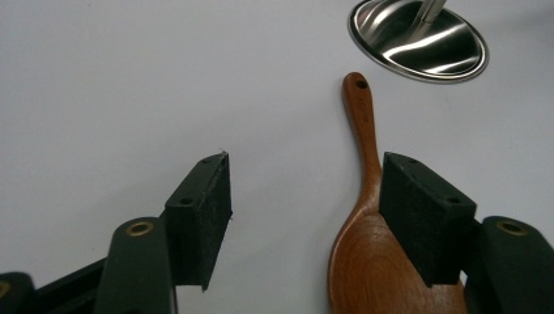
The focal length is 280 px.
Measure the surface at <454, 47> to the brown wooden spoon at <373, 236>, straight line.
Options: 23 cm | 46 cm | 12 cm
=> 23 cm
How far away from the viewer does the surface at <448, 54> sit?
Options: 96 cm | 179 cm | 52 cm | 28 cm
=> 28 cm
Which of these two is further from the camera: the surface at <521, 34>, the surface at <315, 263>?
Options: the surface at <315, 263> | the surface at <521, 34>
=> the surface at <521, 34>
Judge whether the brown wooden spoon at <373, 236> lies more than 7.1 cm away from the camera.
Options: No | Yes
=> Yes
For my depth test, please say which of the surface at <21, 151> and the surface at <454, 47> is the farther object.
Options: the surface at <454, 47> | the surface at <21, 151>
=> the surface at <454, 47>
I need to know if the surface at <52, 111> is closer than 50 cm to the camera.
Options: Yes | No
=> Yes
